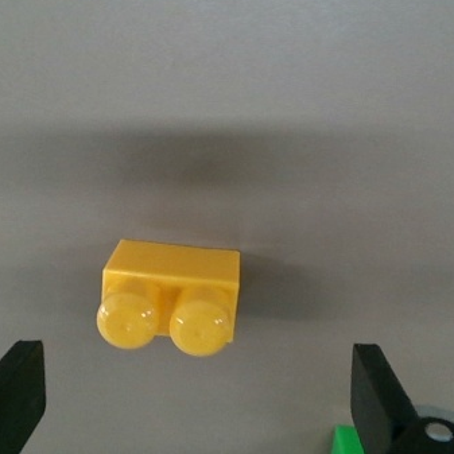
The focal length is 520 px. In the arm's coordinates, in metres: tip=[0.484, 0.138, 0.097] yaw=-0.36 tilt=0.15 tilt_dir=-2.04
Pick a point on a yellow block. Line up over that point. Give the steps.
Yellow block: at (169, 298)
Spot straight below the gripper: (216, 229)
Gap right in the image ≈ -0.020 m
Gap up in the image ≈ -0.017 m
Image right, in the arm's axes = (cos(yaw), sin(yaw)) = (cos(-0.36), sin(-0.36)) = (0.936, -0.352)
Image up, in the arm's axes = (-sin(yaw), cos(yaw)) = (0.352, 0.936)
Move = gap right × image right + gap up × image up = -0.020 × (0.936, -0.352) + (-0.017) × (0.352, 0.936) = (-0.025, -0.009) m
Target = tip + move = (0.484, 0.138) + (-0.025, -0.009) = (0.459, 0.129) m
Length of the move = √((-0.025)² + (-0.009)²) = 0.027 m
Lined up to begin with (within 0.02 m)? 0.027 ≥ 0.02, so no
